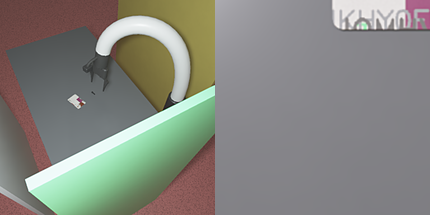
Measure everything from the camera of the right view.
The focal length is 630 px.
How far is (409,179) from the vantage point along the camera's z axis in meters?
0.190

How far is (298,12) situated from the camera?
0.198 metres

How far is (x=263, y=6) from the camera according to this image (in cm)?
20.0

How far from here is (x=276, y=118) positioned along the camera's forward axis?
196 mm
